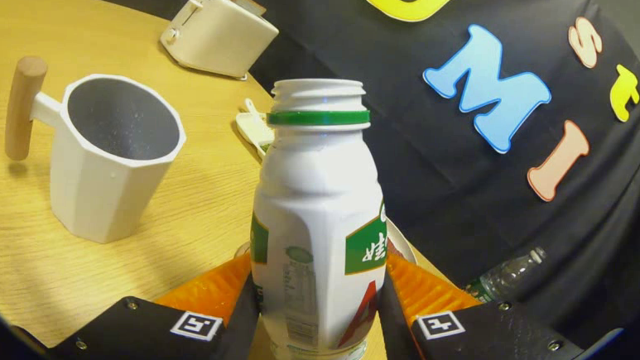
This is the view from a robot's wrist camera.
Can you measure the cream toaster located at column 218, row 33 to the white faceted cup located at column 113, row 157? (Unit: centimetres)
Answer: 49.2 cm
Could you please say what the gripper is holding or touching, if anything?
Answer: The gripper is holding a white plastic bottle with a green ring around its neck.
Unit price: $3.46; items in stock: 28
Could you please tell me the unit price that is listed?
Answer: $3.46
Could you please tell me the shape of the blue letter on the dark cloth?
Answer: Like a capital M
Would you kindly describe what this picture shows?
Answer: A robotic gripper is at work by a wooden table with a mug and a toaster-like appliance on it, beside a black cloth decorated with colourful letters.
